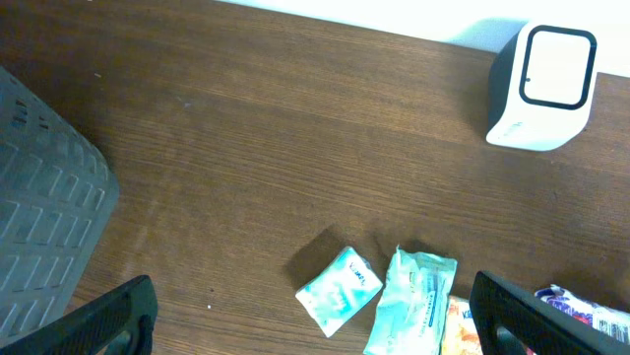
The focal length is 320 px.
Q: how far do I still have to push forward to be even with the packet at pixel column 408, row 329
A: 0.136 m more.
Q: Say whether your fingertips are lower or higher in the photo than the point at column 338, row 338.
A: The fingertips are higher in the photo.
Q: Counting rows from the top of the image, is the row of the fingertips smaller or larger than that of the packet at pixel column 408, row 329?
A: The row number is smaller for the fingertips.
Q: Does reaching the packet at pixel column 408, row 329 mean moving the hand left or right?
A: Hmm, right.
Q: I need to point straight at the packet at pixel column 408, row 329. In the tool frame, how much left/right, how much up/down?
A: Move 0.088 m right and 0.188 m down.
